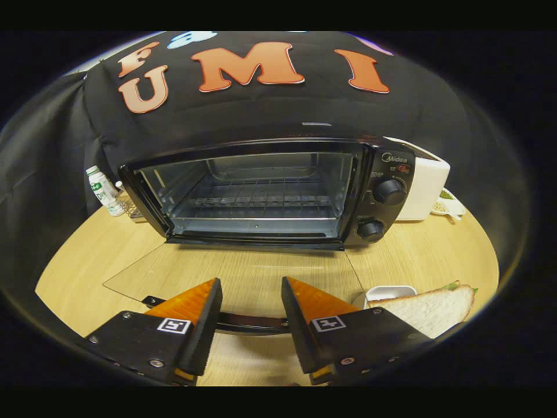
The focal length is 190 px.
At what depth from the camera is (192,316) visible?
0.08 m

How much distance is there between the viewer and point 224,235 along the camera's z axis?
29.7cm

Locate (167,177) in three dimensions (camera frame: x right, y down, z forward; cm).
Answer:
(-18.7, -6.4, 28.1)

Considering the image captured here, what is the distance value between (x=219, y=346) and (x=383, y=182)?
0.28 meters

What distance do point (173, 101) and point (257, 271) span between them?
0.83m

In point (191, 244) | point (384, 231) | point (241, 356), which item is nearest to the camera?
point (241, 356)

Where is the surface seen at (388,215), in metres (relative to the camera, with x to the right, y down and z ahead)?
(0.141, 0.007, 0.214)

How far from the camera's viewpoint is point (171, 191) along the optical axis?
0.968 feet

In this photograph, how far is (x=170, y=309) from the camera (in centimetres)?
8.3

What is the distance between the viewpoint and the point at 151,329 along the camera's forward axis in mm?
53

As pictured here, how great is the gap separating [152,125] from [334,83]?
0.81 meters

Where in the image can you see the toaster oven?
(257,191)

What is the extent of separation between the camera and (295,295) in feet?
0.36

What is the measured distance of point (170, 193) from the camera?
0.967ft

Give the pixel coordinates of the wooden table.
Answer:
[107,255]

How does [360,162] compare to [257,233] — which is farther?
[257,233]

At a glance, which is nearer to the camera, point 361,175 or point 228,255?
point 361,175

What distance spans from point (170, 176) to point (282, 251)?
0.24m

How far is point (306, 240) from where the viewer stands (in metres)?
0.28
